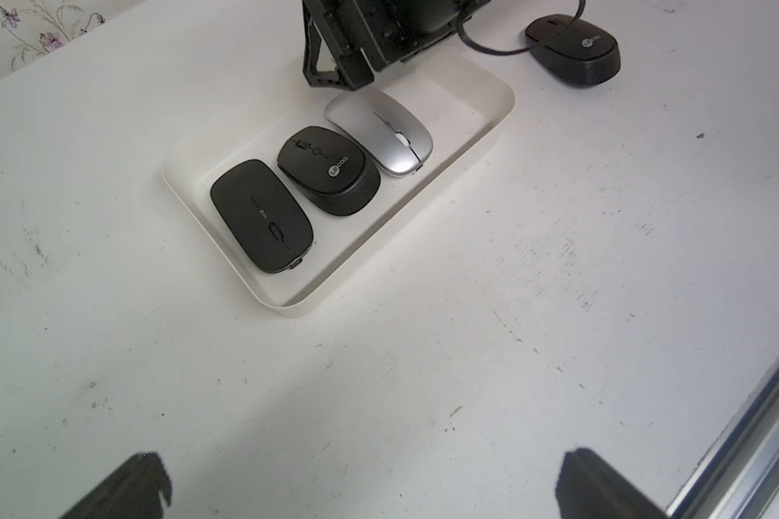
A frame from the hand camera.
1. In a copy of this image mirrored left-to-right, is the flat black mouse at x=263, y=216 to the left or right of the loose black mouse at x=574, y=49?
right
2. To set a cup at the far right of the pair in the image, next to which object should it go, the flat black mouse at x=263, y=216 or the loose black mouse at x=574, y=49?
the loose black mouse
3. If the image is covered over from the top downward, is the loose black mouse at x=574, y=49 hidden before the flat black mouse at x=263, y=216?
yes
